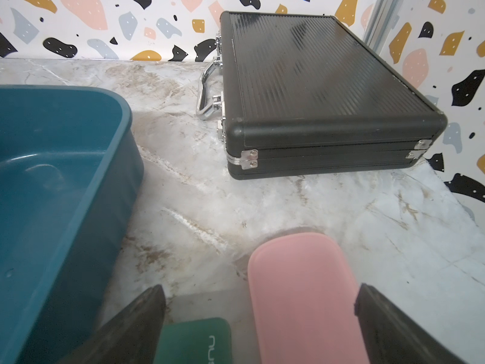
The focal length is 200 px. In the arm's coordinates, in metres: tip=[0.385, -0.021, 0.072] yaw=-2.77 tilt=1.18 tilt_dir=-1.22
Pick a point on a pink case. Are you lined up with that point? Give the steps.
Pink case: pixel (301, 279)
Where the gripper would land if lowered vertically: (257, 321)
Offset right in the picture ≈ 0.034 m
Offset up in the picture ≈ 0.026 m
Picture right, in the arm's axes = (cos(yaw), sin(yaw)) = (cos(-2.77), sin(-2.77)) = (-0.932, -0.363)
Picture up, in the arm's axes = (-sin(yaw), cos(yaw)) = (0.363, -0.932)
Move = offset right × picture right + offset up × picture up = 0.034 × (-0.932, -0.363) + 0.026 × (0.363, -0.932) = (-0.022, -0.037) m
New position = tip + move = (0.385, -0.021) + (-0.022, -0.037) = (0.363, -0.058) m
Length of the move = √((-0.022)² + (-0.037)²) = 0.043 m
Lined up (within 0.02 m)? 0.043 ≥ 0.02, so no
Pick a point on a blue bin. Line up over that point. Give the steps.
Blue bin: pixel (58, 163)
Where the gripper would land if lowered vertically: (257, 321)
Offset right in the picture ≈ -0.198 m
Offset up in the picture ≈ 0.117 m
Picture right, in the arm's axes = (cos(yaw), sin(yaw)) = (cos(-2.77), sin(-2.77)) = (-0.932, -0.363)
Picture up, in the arm's axes = (-sin(yaw), cos(yaw)) = (0.363, -0.932)
Move = offset right × picture right + offset up × picture up = -0.198 × (-0.932, -0.363) + 0.117 × (0.363, -0.932) = (0.227, -0.037) m
New position = tip + move = (0.385, -0.021) + (0.227, -0.037) = (0.612, -0.058) m
Length of the move = √(0.227² + (-0.037)²) = 0.230 m
Lined up to begin with (within 0.02 m)? 0.230 ≥ 0.02, so no
